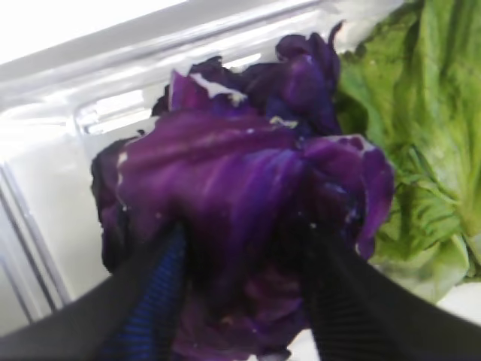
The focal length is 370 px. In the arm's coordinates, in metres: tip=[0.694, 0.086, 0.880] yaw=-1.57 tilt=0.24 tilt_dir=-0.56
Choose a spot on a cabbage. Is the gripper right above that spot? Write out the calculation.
Cabbage: at (248, 195)
Spot straight below the gripper: (244, 248)
Gap right in the picture ≈ -0.001 m
Gap up in the picture ≈ 0.022 m
Picture right, in the arm's axes = (cos(yaw), sin(yaw)) = (cos(-1.57), sin(-1.57)) = (0.001, -1.000)
Picture up, in the arm's axes = (-sin(yaw), cos(yaw)) = (1.000, 0.001)
Move = gap right × picture right + gap up × picture up = -0.001 × (0.001, -1.000) + 0.022 × (1.000, 0.001) = (0.022, 0.001) m
New position = tip + move = (0.694, 0.086) + (0.022, 0.001) = (0.716, 0.087) m
Distance to move = √(0.022² + 0.001²) = 0.022 m
Lined up (within 0.02 m)? 0.022 ≥ 0.02, so no
